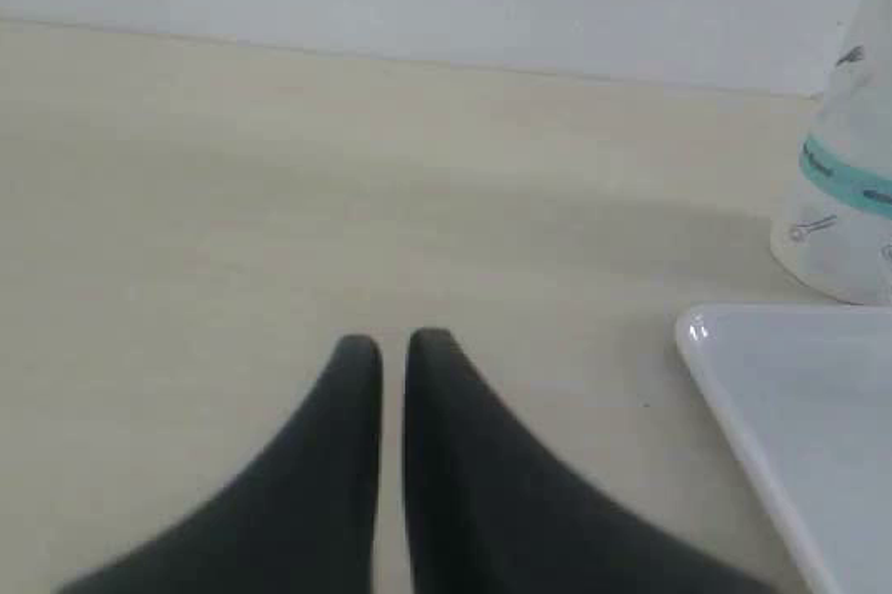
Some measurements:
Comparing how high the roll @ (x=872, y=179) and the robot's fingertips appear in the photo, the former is higher.
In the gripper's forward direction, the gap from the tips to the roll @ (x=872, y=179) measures 290 millimetres.
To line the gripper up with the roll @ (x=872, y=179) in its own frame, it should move 236 millimetres right and 58 millimetres down.
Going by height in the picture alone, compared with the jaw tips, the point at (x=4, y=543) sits lower.
